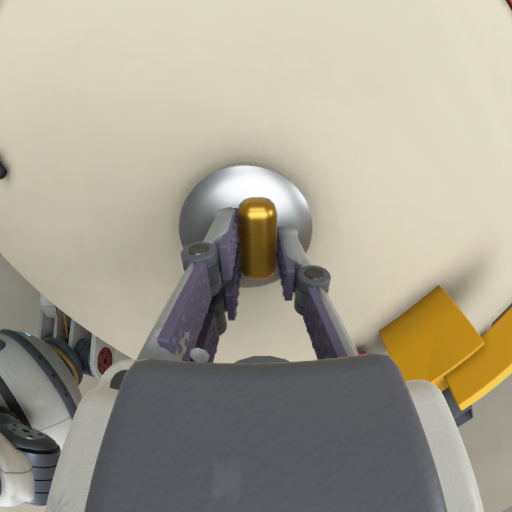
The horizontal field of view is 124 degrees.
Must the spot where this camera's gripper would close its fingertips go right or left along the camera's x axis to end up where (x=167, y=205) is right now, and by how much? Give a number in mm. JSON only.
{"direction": "left", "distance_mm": 66}

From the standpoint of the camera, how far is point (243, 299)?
20.8 centimetres

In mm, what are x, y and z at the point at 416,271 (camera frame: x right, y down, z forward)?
(159, 15, 196)

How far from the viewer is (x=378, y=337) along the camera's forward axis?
245mm

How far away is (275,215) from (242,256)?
3.1 cm

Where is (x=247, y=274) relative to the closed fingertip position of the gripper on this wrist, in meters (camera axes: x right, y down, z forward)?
(-0.006, 0.012, 0.006)

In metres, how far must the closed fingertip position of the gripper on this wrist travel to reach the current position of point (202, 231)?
0.04

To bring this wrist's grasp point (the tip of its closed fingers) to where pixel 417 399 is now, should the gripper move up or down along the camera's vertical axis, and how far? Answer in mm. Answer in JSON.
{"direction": "down", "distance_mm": 29}

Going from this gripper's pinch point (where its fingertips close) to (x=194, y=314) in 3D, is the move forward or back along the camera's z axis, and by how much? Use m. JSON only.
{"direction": "back", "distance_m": 0.059}

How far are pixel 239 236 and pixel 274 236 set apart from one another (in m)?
0.02

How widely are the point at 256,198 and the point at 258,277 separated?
4.6 cm

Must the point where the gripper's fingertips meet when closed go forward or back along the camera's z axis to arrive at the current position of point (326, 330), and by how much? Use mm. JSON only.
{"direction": "back", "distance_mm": 60}

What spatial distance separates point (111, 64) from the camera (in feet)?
0.34

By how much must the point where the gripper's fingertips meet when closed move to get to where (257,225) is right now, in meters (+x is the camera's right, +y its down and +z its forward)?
(0.000, -0.015, -0.011)

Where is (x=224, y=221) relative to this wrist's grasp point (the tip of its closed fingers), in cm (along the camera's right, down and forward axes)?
(-1.7, -1.7, -1.6)

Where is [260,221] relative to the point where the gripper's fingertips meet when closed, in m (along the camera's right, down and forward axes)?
(0.001, -0.017, -0.012)

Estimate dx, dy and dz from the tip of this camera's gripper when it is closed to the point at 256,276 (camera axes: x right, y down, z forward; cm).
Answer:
(-0.1, 1.3, 0.6)

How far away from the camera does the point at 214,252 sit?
91 mm

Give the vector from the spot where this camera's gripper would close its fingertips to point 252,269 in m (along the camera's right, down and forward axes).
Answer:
(-0.003, 0.009, 0.003)

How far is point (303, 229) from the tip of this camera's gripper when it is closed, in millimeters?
37
